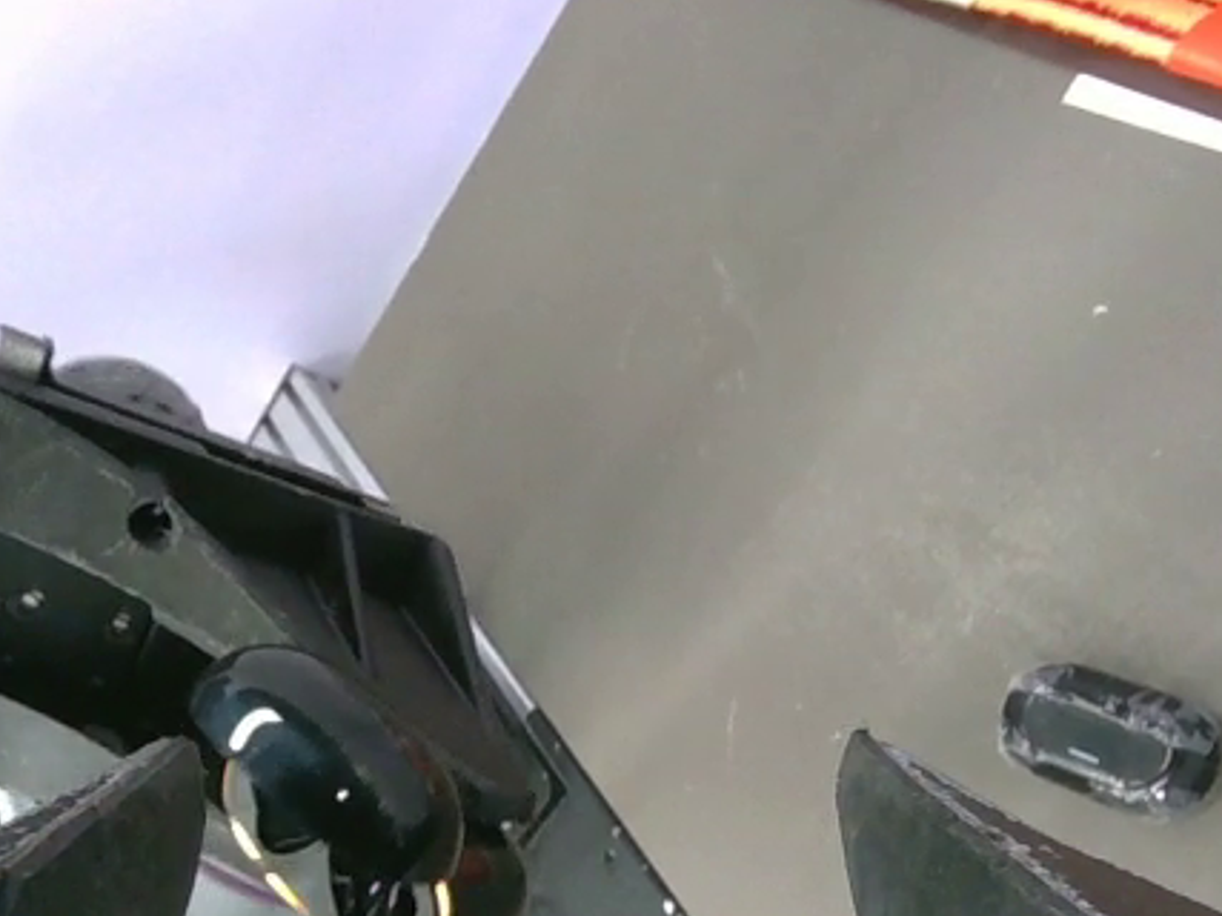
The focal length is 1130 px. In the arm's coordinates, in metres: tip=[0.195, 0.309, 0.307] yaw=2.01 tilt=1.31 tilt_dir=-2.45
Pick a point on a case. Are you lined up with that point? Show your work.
Case: pixel (350, 811)
Going straight down, the gripper lands at: (1151, 908)
Offset right in the image ≈ -0.021 m
Offset up in the image ≈ -0.005 m (measured parallel to the ground, though from here the point appears above the landing spot)
Image right, in the arm's axes = (cos(yaw), sin(yaw)) = (cos(2.01), sin(2.01)) = (-0.425, 0.905)
Image up, in the arm's axes = (-sin(yaw), cos(yaw)) = (-0.905, -0.425)
Move = offset right · image right + offset up · image up = -0.021 · (-0.425, 0.905) + (-0.005) · (-0.905, -0.425) = (0.013, -0.017) m
New position = tip + move = (0.195, 0.309) + (0.013, -0.017) = (0.208, 0.292) m
Distance to move = √(0.013² + (-0.017)²) = 0.021 m
Lined up (within 0.02 m)? 0.021 ≥ 0.02, so no
